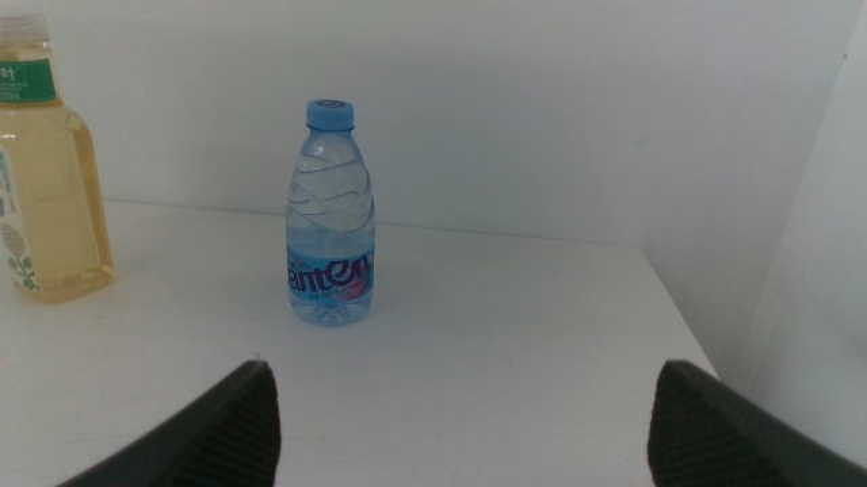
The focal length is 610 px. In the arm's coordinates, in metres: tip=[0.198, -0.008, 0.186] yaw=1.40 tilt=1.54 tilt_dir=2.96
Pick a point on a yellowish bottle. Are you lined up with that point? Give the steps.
Yellowish bottle: pixel (52, 221)
Going straight down, the gripper lands: below the picture
Offset right in the picture: about -0.272 m
Offset up in the picture: about 0.311 m
Picture right, in the arm's axes = (cos(yaw), sin(yaw)) = (cos(1.40), sin(1.40)) = (0.170, 0.985)
Picture up, in the arm's axes = (-sin(yaw), cos(yaw)) = (-0.985, 0.170)
Move = offset right * picture right + offset up * picture up = -0.272 * (0.170, 0.985) + 0.311 * (-0.985, 0.170) = (-0.353, -0.215) m
New position = tip + move = (0.198, -0.008) + (-0.353, -0.215) = (-0.155, -0.223) m
Length of the move = sqrt((-0.353)^2 + (-0.215)^2) = 0.413 m
Lined up (within 0.02 m)? 0.413 >= 0.02, so no
